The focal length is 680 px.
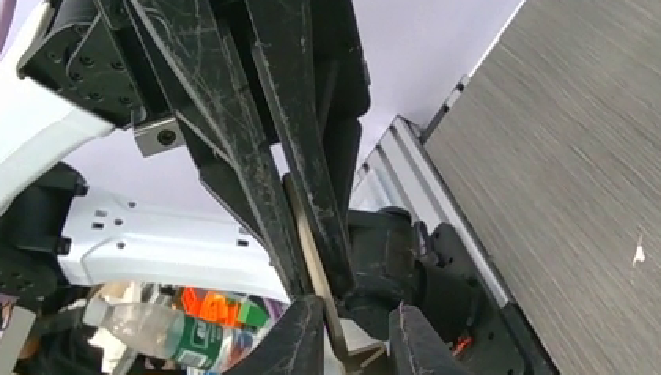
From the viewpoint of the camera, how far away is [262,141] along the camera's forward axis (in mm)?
166

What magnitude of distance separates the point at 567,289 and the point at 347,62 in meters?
0.354

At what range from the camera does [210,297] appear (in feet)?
2.888

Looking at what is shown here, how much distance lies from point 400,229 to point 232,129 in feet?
1.240

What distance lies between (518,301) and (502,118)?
0.636 ft

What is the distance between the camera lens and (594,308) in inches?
18.58

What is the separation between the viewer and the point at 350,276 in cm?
16.2

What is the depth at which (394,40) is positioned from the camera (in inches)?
30.97

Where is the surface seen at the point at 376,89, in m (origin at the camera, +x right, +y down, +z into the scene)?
(0.057, -0.116, 0.820)

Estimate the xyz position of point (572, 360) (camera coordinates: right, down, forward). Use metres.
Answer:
(0.173, 0.123, 0.471)

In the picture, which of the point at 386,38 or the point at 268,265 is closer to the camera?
the point at 268,265

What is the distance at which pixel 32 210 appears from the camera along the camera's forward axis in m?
0.477

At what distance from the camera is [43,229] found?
1.576ft

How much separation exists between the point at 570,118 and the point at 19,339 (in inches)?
19.19

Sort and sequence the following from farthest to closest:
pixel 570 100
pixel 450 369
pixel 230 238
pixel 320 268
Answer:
pixel 570 100, pixel 230 238, pixel 320 268, pixel 450 369

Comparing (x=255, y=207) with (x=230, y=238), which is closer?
(x=255, y=207)

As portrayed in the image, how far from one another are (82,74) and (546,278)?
370 mm

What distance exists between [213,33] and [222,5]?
0.020 metres

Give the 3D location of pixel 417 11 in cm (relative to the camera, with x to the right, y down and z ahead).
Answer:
(9.9, -19.6, 77.1)

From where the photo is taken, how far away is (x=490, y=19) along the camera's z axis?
2.555 ft

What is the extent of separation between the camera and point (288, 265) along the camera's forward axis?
6.38 inches

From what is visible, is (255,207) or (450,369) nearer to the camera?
(450,369)

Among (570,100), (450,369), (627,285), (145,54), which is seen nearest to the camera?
(450,369)
